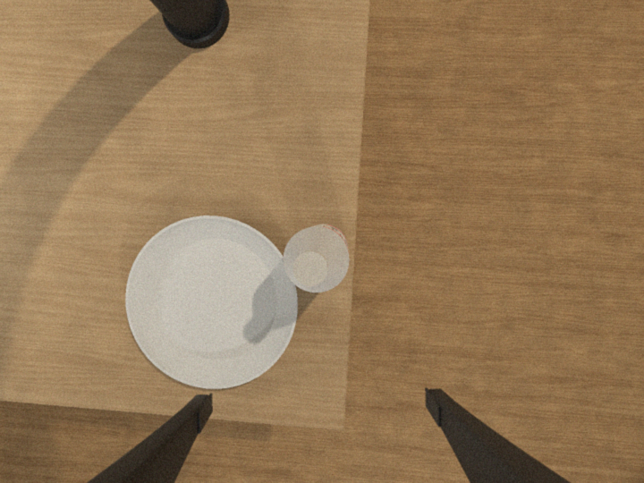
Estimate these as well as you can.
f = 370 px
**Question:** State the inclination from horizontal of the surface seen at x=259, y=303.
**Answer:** 0 deg.

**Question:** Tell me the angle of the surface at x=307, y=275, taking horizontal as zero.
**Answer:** 0 deg.

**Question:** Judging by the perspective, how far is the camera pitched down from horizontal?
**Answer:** 85 deg.

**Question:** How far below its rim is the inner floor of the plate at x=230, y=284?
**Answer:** 2.3 centimeters.

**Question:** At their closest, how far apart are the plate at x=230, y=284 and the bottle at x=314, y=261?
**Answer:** 1.9 centimeters.

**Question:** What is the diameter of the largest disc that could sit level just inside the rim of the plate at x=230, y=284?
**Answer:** 24.0 centimeters.

